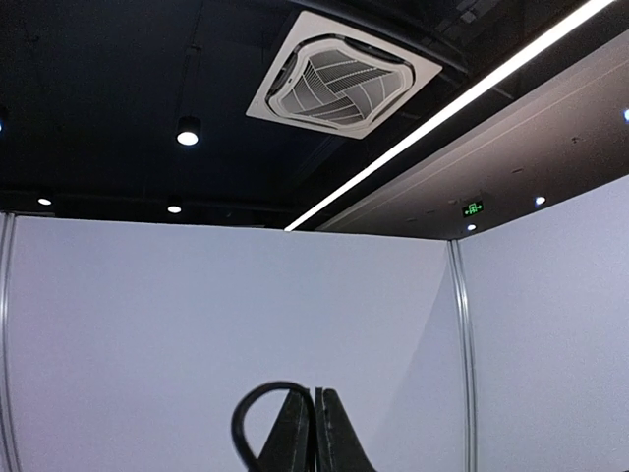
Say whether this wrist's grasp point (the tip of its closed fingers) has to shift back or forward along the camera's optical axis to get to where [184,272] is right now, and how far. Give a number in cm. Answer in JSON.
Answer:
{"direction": "forward", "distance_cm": 55.4}

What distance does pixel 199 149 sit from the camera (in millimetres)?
3365

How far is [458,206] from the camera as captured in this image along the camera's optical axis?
12.018 ft

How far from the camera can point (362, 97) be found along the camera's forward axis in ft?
6.45

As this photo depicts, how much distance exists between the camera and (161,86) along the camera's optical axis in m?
2.45

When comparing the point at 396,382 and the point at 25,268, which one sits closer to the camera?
the point at 25,268

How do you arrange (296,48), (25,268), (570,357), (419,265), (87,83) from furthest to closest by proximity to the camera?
(87,83) > (296,48) > (419,265) > (570,357) > (25,268)

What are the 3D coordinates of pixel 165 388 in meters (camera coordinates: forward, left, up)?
(0.566, 0.286, -0.309)

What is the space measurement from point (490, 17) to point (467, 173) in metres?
1.50

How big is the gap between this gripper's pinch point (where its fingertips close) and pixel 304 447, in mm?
32

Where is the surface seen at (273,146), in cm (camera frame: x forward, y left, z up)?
(340.5, 39.4, 89.0)

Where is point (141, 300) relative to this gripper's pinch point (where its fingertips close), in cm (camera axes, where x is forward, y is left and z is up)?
(50.1, 33.7, -8.4)

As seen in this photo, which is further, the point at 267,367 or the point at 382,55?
the point at 382,55

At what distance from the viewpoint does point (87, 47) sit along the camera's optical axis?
1.88 m

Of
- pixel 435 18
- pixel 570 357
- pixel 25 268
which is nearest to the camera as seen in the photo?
pixel 25 268

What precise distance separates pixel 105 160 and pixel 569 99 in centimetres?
452.2

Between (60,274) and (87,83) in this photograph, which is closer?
(60,274)

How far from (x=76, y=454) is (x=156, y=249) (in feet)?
1.53

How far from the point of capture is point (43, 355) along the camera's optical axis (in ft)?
1.55

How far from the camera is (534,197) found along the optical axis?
10.779 feet

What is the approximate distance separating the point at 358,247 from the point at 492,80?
1.51m

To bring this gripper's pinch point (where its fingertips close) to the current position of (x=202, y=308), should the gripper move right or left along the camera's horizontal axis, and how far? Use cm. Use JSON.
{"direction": "left", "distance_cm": 22.1}

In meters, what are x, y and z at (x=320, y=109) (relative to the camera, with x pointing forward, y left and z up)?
(2.080, -0.060, 0.790)

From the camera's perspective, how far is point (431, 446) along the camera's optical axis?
2.572 ft

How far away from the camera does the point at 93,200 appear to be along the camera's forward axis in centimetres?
371.8

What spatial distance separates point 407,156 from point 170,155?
2496 mm

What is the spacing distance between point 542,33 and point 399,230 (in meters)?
3.44
